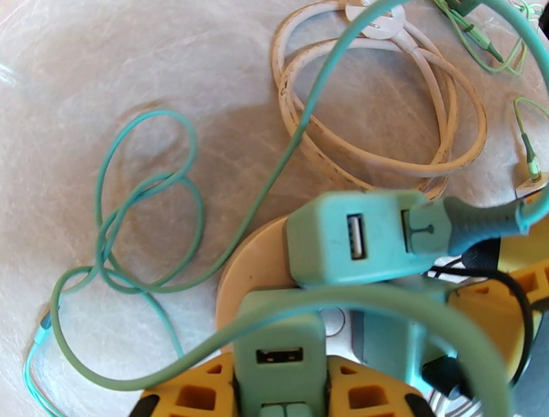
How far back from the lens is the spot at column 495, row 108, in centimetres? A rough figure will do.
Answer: 16
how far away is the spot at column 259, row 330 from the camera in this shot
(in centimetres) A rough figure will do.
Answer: 7
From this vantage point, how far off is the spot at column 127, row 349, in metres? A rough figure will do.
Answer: 0.15
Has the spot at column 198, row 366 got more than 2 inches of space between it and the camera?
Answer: Yes.
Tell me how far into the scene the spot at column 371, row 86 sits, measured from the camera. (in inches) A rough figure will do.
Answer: 6
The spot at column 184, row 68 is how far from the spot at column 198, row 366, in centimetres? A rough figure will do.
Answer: 15
